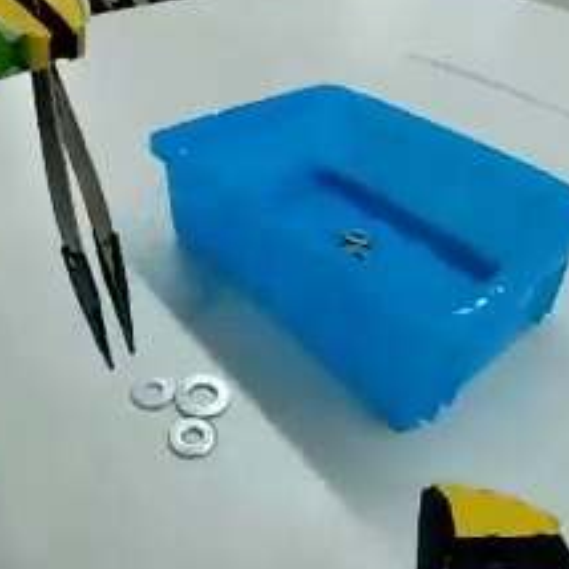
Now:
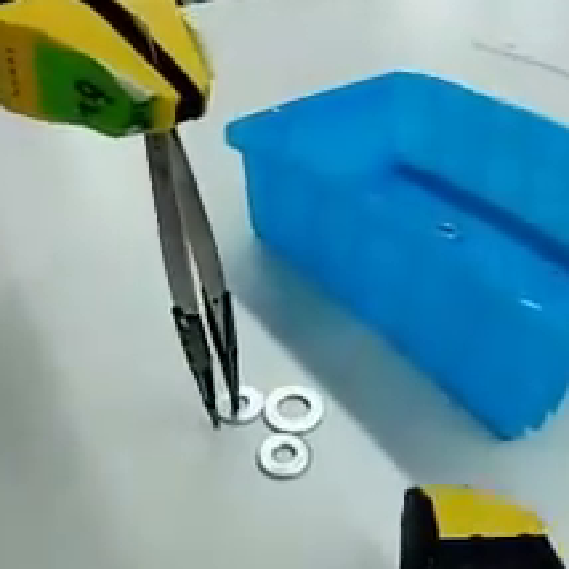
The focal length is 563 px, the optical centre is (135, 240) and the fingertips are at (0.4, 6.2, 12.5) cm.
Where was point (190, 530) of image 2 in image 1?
[107, 505]
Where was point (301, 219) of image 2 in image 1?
[219, 223]
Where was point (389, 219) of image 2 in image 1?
[302, 223]
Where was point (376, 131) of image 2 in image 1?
[297, 141]
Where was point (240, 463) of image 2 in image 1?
[152, 445]
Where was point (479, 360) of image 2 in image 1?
[378, 355]
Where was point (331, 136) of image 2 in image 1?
[253, 146]
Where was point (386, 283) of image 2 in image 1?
[295, 282]
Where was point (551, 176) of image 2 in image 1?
[462, 187]
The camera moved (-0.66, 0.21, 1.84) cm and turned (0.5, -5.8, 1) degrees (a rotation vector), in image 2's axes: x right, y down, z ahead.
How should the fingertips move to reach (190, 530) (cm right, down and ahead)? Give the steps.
In image 1: (107, 505)
Lens distortion: too large to triangulate
Depth ≈ 13.9 cm
Right of the camera ≈ 1.5 cm
Down from the camera ≈ 7.9 cm
From the fingertips = (right, down, depth) - fingertips = (1.5, 7.9, 13.9) - (0.4, 6.2, 12.5) = (1.1, 1.7, 1.4) cm
Between the fingers? maybe
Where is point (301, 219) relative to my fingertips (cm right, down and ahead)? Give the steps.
In image 1: (219, 223)
Lens distortion: too large to triangulate
Depth ≈ 20.7 cm
Right of the camera ≈ 6.3 cm
Down from the camera ≈ -0.8 cm
From the fingertips = (right, down, depth) - fingertips = (6.3, -0.8, 20.7) - (0.4, 6.2, 12.5) = (5.9, -7.0, 8.2) cm
Between the fingers? no
